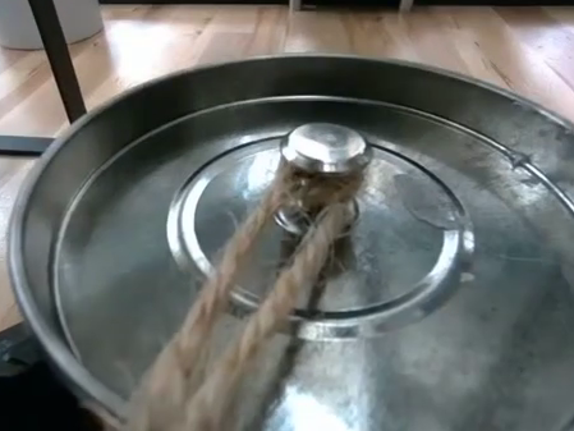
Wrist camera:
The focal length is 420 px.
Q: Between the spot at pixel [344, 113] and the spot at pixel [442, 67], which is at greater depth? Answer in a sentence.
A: When the spot at pixel [344, 113] and the spot at pixel [442, 67] are compared by camera distance, the farther is the spot at pixel [442, 67].
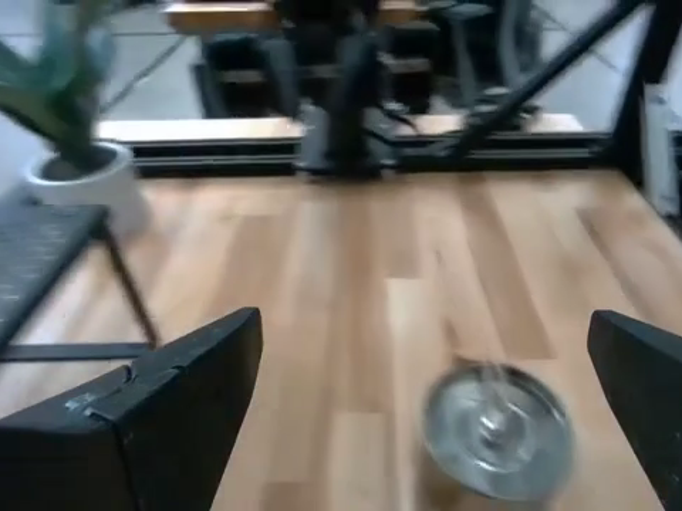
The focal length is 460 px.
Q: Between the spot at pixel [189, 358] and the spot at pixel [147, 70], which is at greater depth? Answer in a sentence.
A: When the spot at pixel [189, 358] and the spot at pixel [147, 70] are compared by camera distance, the farther is the spot at pixel [147, 70].
